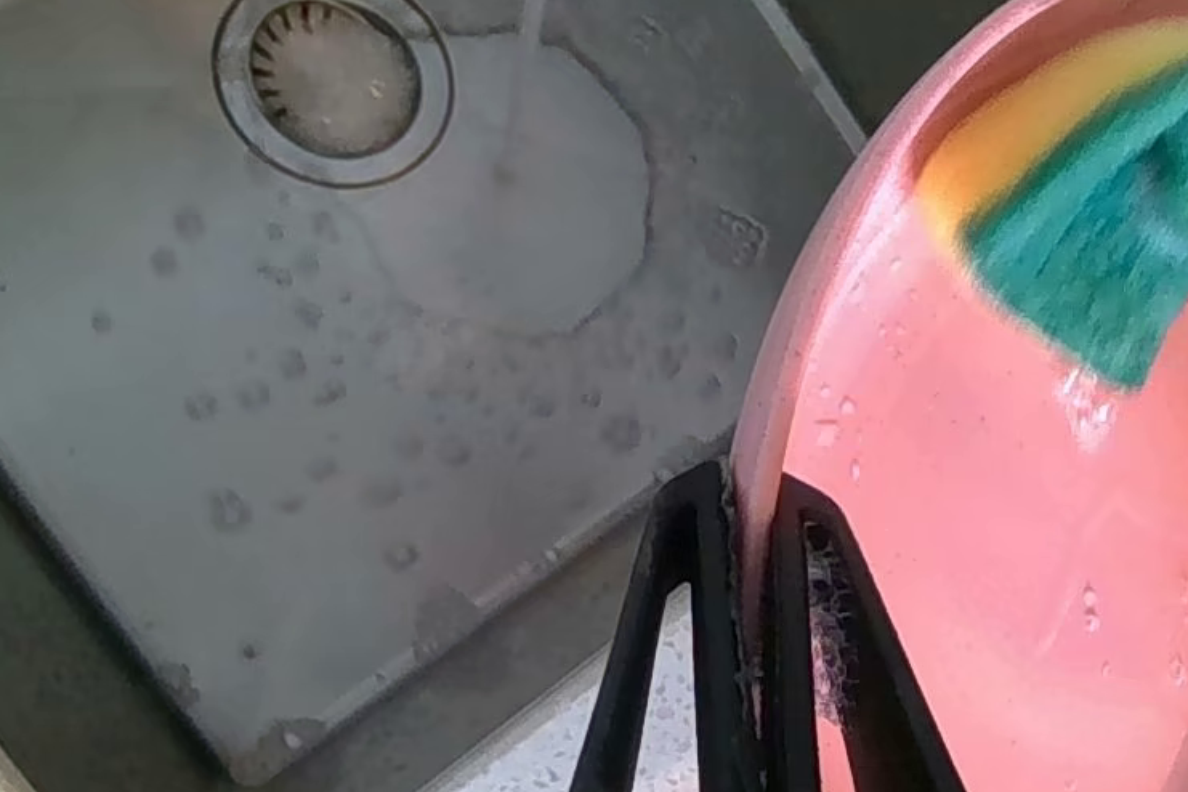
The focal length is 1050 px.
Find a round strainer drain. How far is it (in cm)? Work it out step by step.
Position in the image: (332, 60)
Edge pixels: (215, 76), (451, 76)
Span in pixels = 451 - 215 = 236 px
True span ≈ 11.3 cm
Depth = focal length · true span / span in pixels = 1050 · 11.3 / 236 = 50.3 cm
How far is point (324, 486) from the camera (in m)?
0.493
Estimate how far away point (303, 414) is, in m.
0.493
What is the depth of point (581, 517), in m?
0.529
